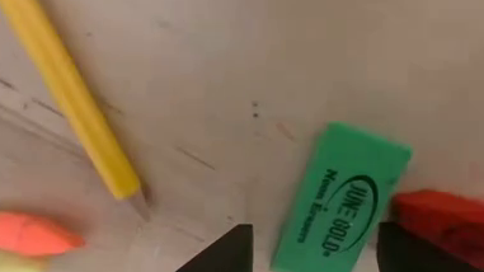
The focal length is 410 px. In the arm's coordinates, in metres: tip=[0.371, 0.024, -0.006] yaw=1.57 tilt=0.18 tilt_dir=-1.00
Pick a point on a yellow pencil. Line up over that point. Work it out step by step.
Yellow pencil: pixel (112, 168)
Where the gripper would land: (322, 237)
Offset right in the image: about -0.049 m
Offset up in the image: about 0.022 m
Image right, in the arm's axes = (cos(yaw), sin(yaw)) = (cos(1.57), sin(1.57)) = (0.001, 1.000)
Image up, in the arm's axes = (-sin(yaw), cos(yaw)) = (-1.000, 0.001)
Move = offset right * image right + offset up * image up = -0.049 * (0.001, 1.000) + 0.022 * (-1.000, 0.001) = (-0.022, -0.049) m
Goal = tip + move = (0.371, 0.024) + (-0.022, -0.049) = (0.349, -0.025) m
Distance to move = sqrt((-0.022)^2 + (-0.049)^2) = 0.054 m
Lined up already (within 0.02 m)? 0.054 >= 0.02, so no
